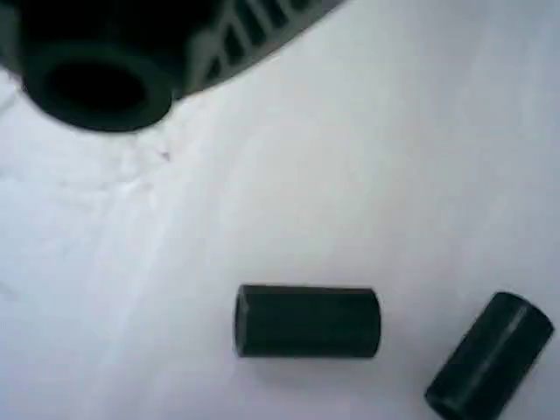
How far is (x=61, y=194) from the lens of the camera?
242 millimetres

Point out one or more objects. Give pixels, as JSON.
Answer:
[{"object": "black sleeve", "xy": [96, 84]}]

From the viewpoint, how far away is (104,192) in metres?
0.242
